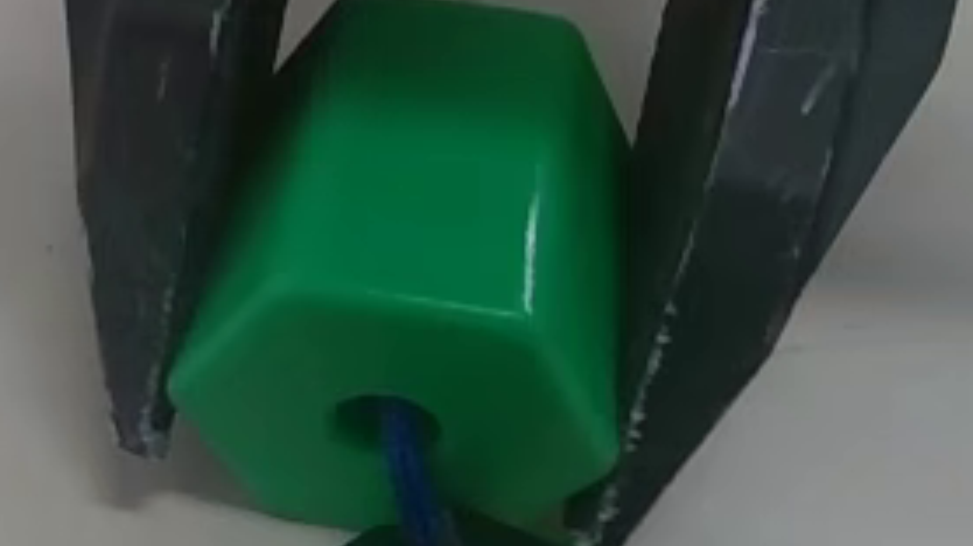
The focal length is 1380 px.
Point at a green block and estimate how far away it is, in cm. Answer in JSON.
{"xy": [418, 250], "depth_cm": 8.8}
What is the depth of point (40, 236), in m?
0.122
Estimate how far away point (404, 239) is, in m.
0.088
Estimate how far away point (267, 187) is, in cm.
9.4
